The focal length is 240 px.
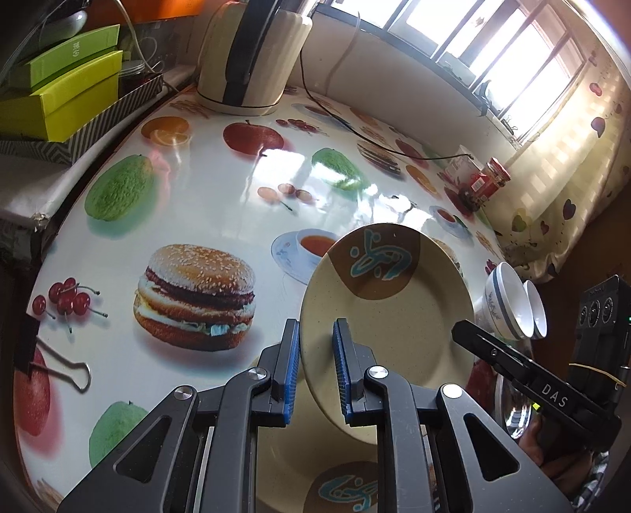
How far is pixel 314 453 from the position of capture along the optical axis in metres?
0.134

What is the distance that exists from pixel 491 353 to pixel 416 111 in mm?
603

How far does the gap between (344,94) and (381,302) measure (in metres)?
0.540

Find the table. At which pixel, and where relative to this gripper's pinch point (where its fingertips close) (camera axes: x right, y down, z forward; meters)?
(217, 190), offset (-0.094, -0.108, 0.086)

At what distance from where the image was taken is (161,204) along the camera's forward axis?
18.5 centimetres

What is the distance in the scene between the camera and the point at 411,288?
16.3 centimetres

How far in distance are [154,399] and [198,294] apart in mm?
85

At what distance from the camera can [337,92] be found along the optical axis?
469 mm

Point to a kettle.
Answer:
(252, 55)

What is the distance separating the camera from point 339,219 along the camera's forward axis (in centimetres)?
26.3

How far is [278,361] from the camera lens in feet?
0.276

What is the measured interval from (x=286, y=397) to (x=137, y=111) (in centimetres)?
42.0

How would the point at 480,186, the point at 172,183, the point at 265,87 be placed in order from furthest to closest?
1. the point at 480,186
2. the point at 265,87
3. the point at 172,183

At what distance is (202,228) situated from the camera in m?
0.192

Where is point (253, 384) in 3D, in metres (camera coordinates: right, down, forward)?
(-0.020, 0.039, 0.070)

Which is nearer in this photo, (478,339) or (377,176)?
(478,339)

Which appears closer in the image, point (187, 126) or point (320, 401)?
point (320, 401)

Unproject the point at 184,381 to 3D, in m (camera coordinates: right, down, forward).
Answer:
(-0.086, 0.078, 0.132)

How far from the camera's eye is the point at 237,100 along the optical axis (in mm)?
275
